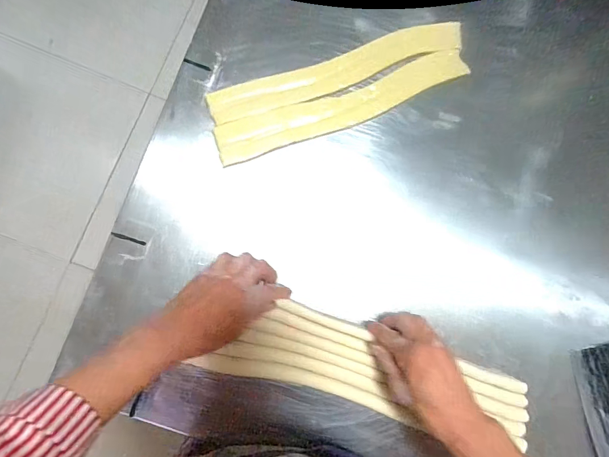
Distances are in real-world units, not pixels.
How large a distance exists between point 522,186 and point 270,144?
0.338 m

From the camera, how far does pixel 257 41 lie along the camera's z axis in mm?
493

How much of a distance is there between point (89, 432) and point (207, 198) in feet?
0.856

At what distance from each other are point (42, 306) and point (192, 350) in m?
0.377

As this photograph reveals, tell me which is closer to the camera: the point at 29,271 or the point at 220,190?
the point at 220,190

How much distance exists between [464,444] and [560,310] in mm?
257

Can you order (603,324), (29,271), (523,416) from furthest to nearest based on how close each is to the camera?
(29,271), (603,324), (523,416)

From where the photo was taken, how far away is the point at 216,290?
377 millimetres

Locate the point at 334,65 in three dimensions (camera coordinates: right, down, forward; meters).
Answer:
(0.039, -0.212, 0.486)

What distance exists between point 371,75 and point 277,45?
133mm

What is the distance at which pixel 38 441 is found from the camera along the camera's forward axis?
25.4 centimetres

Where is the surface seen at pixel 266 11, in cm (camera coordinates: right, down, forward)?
(-5.1, -28.8, 49.6)

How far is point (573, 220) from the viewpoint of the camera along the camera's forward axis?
50.6 centimetres

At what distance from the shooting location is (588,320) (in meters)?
0.485

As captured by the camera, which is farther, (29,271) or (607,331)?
(29,271)

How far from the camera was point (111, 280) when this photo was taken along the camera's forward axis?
43.0 centimetres

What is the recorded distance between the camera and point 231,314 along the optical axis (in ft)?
1.242

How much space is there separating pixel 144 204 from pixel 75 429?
0.246 meters

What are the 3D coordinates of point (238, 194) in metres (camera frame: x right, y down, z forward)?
(-0.082, -0.043, 0.466)

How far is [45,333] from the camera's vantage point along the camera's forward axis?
59.0 cm

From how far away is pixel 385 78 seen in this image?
489mm

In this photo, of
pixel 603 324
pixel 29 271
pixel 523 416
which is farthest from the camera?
pixel 29 271

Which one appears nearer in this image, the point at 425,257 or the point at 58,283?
the point at 425,257
